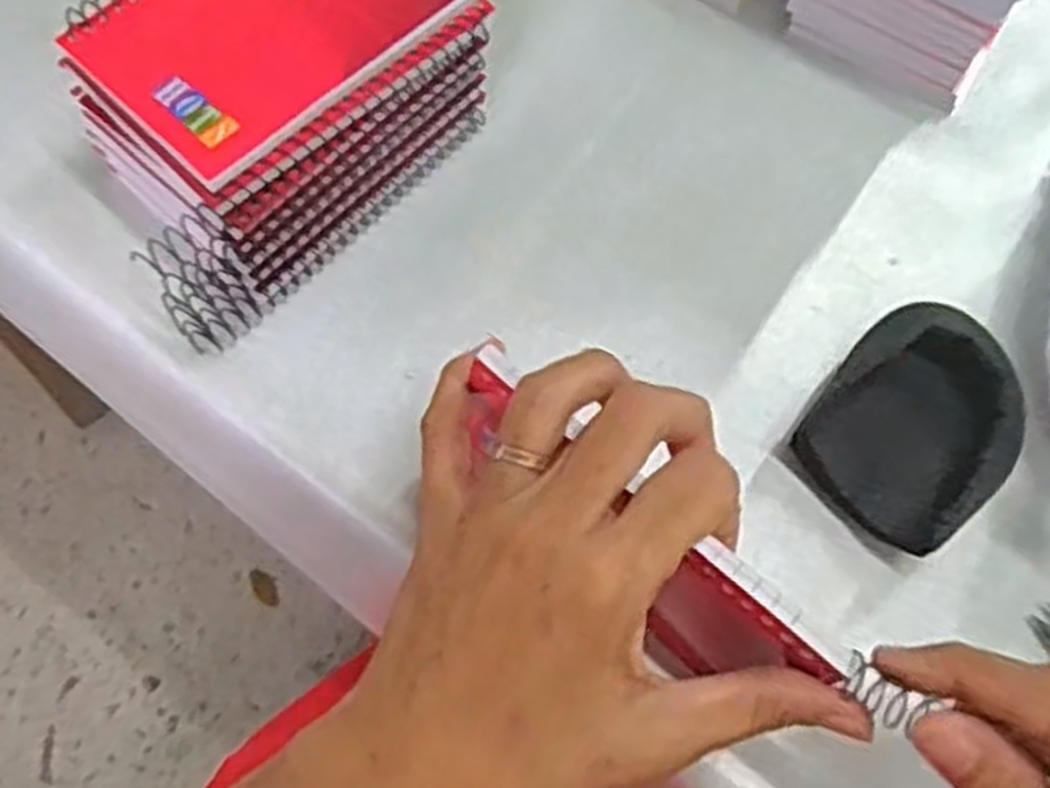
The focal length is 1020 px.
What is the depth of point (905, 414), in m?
0.36
